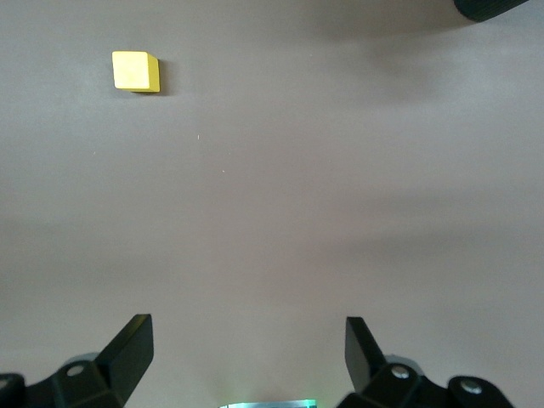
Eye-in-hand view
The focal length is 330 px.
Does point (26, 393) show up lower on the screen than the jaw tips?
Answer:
yes
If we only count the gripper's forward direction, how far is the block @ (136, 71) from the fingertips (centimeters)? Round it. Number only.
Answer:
32
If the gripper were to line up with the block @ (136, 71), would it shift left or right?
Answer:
left
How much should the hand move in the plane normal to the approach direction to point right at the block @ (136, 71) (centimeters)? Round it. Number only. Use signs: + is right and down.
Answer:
[-18, -21]
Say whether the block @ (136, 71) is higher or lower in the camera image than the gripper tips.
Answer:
higher
